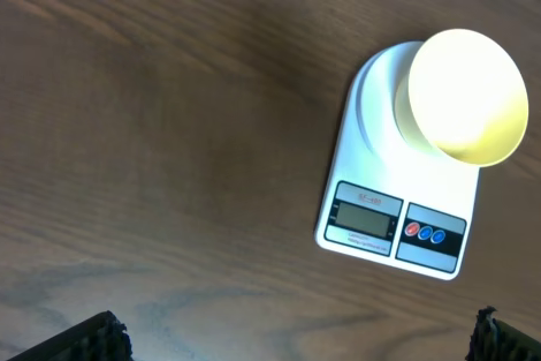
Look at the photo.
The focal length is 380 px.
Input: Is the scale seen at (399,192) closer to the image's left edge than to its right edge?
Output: No
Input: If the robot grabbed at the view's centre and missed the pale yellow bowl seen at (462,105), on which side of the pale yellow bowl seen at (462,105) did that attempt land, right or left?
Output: Left
